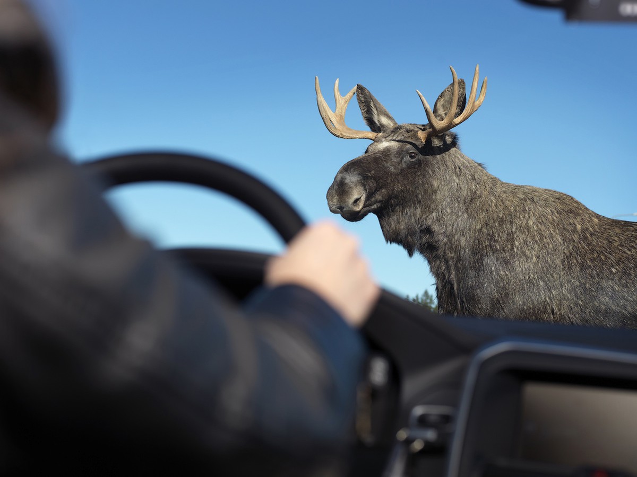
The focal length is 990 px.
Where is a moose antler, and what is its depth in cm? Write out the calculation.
Pixel: (453, 107)
Edge pixels: (419, 137), (486, 78)
Apparent size = √((486 − 419)² + (137 − 78)²) = 89 px
Actual size ≈ 36.0 cm
Depth = focal length × actual size ÷ apparent size = 990 × 36.0 ÷ 89 = 400.4 cm
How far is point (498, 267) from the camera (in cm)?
372.0
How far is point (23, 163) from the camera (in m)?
1.517
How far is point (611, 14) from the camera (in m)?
2.527
